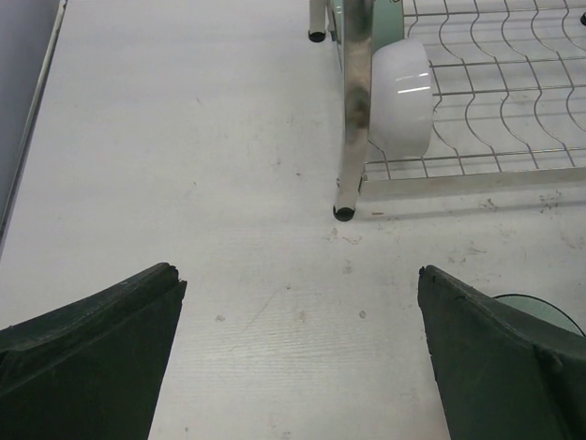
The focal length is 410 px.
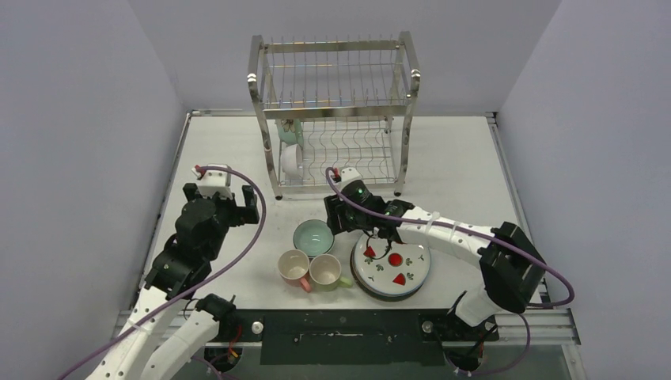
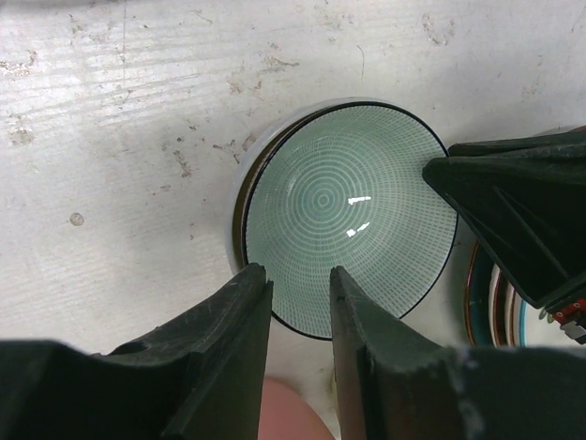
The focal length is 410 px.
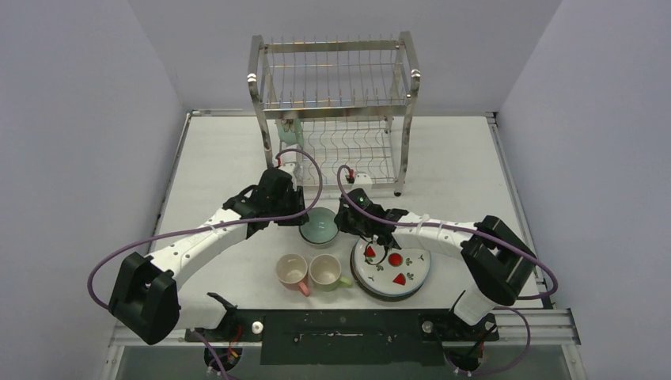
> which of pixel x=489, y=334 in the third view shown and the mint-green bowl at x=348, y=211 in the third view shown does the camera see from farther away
pixel x=489, y=334 in the third view shown
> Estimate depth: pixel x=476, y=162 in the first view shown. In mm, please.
454 millimetres
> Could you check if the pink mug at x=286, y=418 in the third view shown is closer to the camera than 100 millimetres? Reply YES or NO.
NO
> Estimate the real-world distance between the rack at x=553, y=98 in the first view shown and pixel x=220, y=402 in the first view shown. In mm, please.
517 millimetres
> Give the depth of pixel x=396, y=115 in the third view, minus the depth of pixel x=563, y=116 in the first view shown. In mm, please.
-296 millimetres
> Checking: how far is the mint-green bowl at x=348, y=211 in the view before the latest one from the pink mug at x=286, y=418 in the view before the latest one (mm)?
120 millimetres
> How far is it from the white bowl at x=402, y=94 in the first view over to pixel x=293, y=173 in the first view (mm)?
159 millimetres
